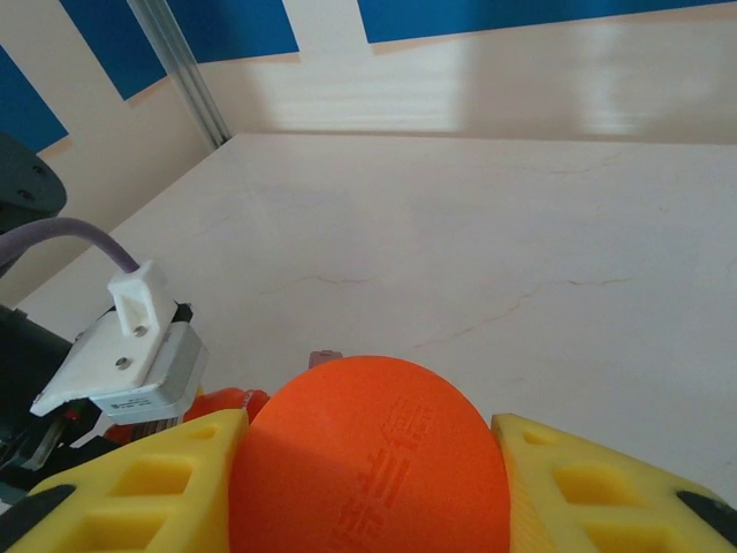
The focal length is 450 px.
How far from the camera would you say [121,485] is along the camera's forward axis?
7.1 centimetres

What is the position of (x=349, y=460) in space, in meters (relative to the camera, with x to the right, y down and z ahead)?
(-0.003, 0.032, 0.079)

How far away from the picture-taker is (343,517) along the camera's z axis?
7.4cm

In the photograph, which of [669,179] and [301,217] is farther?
[301,217]

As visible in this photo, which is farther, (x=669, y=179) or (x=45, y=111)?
(x=45, y=111)

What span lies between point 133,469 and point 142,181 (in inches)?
33.20

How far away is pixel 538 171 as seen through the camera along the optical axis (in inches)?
19.96

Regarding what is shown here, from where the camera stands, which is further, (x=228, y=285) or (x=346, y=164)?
(x=346, y=164)

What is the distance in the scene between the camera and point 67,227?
16.8 cm

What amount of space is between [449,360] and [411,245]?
0.499 ft

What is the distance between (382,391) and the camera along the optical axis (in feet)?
0.28

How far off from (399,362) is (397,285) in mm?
347

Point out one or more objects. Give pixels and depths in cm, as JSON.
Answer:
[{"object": "orange cap", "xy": [369, 462], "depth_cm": 7.9}]

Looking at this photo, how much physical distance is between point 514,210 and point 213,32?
1.933 ft

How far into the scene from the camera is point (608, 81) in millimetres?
487

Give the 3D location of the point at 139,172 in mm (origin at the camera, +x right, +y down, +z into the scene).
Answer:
(-401, -185, 798)

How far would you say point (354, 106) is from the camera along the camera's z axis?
2.272 feet

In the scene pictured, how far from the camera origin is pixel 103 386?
0.20 metres
